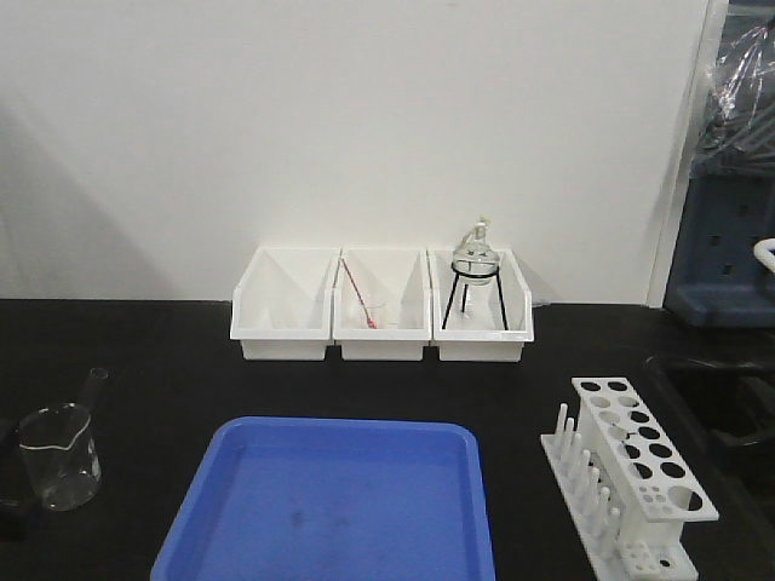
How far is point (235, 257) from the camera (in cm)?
111.2
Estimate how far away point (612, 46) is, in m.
0.963
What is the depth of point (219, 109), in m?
1.013
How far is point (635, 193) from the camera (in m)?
1.063
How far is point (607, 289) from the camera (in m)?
1.140
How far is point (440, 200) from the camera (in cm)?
106.3
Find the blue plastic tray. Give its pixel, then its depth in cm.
(267, 482), 72.6 cm
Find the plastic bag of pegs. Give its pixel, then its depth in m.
(738, 139), 0.920 m
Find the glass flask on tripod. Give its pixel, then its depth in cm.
(476, 262), 100.5 cm
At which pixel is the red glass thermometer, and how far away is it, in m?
(368, 318), 1.041 m
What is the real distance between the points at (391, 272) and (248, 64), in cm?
43.4
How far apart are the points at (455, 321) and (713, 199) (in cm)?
48.9
